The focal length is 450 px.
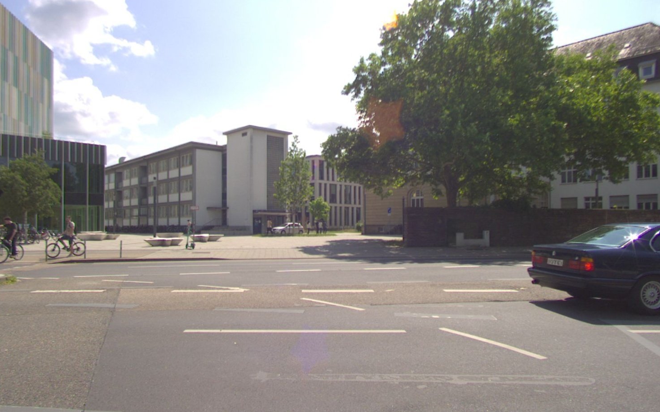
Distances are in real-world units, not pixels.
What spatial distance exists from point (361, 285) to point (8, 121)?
61.8m

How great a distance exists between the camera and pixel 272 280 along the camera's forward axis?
11302 millimetres

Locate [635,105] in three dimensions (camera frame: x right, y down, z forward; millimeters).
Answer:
(15142, -4827, 23717)

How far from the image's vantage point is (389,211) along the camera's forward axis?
48151mm

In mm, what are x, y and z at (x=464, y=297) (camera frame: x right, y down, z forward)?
(2516, 1676, 8622)

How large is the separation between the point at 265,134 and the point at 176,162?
45.3 ft

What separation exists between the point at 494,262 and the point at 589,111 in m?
10.9

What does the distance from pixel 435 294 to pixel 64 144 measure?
162 feet

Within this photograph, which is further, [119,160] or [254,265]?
[119,160]

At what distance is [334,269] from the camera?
15.4m

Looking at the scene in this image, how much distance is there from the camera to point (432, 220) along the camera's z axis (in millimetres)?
27273

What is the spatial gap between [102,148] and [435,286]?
49.0 m

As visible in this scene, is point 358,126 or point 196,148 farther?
point 196,148

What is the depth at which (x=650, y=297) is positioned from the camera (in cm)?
713

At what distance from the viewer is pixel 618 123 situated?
23956 mm

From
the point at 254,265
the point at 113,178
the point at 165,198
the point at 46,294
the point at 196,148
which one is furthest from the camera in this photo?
the point at 113,178

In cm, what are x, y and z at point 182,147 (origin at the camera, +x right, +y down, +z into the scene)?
(-1905, -725, 5650)

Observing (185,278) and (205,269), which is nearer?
(185,278)

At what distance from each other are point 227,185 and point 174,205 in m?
8.56

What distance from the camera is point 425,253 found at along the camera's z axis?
24.3 metres

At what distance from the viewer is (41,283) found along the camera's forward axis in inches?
411

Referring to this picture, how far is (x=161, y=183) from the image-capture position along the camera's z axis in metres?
62.0

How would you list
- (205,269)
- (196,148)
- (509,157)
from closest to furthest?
1. (205,269)
2. (509,157)
3. (196,148)
